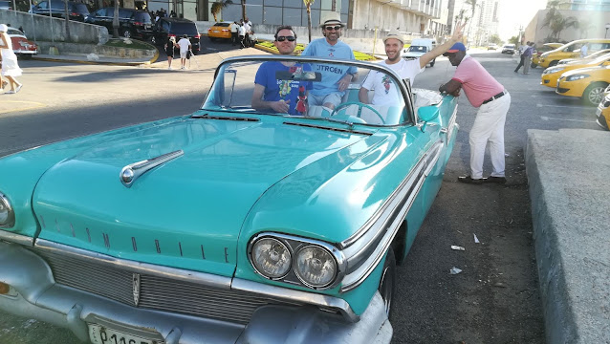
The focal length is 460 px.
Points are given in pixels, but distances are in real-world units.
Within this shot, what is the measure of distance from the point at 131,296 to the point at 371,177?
1.23 metres

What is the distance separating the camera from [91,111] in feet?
30.4

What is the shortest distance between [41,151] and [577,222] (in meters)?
3.66

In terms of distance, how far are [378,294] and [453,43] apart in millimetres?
3884

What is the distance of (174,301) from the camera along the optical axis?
200cm

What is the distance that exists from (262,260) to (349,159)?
88 centimetres

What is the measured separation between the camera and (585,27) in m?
56.8

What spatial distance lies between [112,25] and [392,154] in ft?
89.5

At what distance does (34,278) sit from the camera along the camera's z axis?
214 centimetres

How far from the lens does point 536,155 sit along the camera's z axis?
5.61 meters

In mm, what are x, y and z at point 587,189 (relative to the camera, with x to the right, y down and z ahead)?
(2652, 166, 4328)

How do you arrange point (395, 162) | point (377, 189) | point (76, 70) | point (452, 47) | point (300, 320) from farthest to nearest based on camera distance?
point (76, 70) → point (452, 47) → point (395, 162) → point (377, 189) → point (300, 320)

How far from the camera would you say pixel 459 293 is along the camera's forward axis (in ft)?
10.7

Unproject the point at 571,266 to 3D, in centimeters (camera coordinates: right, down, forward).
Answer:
(161, 57, 279)

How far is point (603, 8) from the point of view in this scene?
6081 cm

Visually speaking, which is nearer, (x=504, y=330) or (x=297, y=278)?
(x=297, y=278)

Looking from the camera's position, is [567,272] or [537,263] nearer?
[567,272]

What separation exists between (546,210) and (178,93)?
34.7 ft

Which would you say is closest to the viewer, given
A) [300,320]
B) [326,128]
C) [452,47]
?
[300,320]

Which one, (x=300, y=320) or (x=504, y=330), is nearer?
(x=300, y=320)

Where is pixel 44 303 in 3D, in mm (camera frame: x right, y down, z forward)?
(-1176, 594, 2082)

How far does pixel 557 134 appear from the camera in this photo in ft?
23.2

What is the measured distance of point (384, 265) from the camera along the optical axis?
2.38 m
